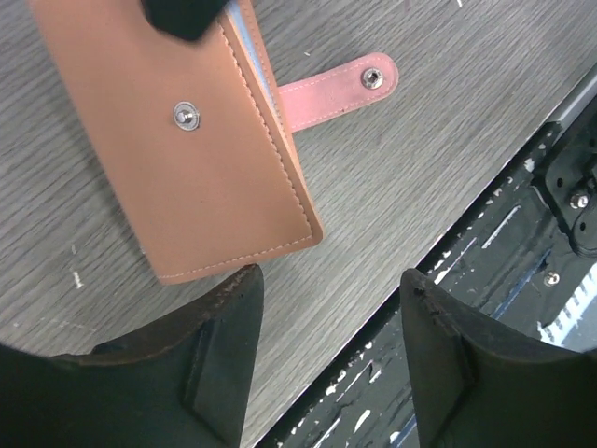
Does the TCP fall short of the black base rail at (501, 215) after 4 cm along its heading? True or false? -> true
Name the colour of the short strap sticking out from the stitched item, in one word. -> Pink
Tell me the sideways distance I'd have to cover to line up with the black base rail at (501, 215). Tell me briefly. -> Probably 10.6 cm right.
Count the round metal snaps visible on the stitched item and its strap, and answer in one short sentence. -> There are two round metal snaps.
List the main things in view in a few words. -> tan stitched case with strap, wooden tabletop, black gripper fingers, black metal rail
